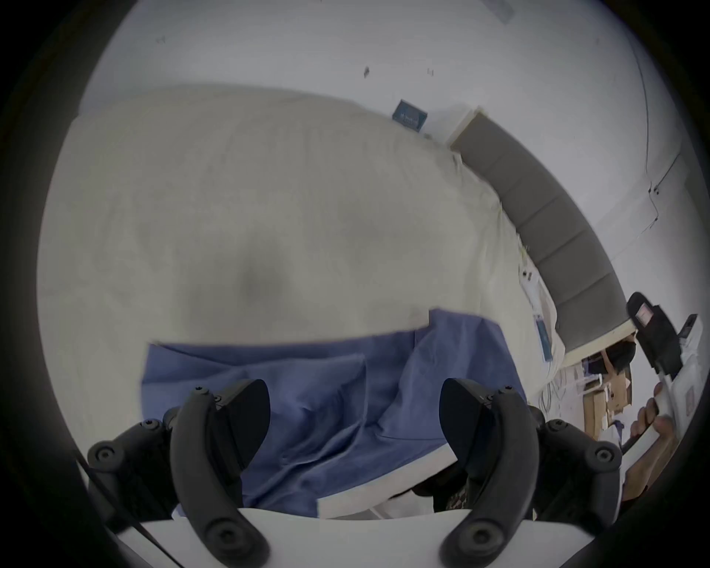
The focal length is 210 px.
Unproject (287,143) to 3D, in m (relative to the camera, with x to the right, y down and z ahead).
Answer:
(-0.135, -0.281, 0.341)

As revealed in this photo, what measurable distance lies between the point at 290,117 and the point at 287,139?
0.148m

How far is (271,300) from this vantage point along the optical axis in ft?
0.685

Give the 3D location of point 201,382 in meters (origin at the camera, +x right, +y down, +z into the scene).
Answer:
(-0.136, 0.087, 0.139)

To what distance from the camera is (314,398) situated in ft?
0.575

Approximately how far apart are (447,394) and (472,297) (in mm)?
319

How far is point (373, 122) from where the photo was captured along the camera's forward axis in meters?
0.623

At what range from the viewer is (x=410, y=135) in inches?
28.35

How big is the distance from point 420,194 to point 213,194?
42.0 cm

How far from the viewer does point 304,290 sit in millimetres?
230

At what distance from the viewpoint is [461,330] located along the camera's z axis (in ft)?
0.771

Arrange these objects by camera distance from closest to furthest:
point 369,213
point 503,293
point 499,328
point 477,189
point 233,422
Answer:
point 233,422, point 499,328, point 369,213, point 503,293, point 477,189

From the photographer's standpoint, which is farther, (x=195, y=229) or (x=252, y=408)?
(x=195, y=229)

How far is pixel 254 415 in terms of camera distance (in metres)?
0.080

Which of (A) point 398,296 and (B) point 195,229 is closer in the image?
(B) point 195,229

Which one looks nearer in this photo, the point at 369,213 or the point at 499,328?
the point at 499,328

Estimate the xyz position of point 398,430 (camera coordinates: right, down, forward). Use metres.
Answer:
(0.044, 0.151, 0.179)

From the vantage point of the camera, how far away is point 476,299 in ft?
1.190

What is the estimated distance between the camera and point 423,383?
20.2 centimetres

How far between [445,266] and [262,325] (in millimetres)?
320

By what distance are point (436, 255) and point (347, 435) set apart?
0.323 metres

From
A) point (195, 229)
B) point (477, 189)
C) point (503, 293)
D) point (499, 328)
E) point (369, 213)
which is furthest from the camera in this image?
point (477, 189)

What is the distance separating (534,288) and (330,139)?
0.699m
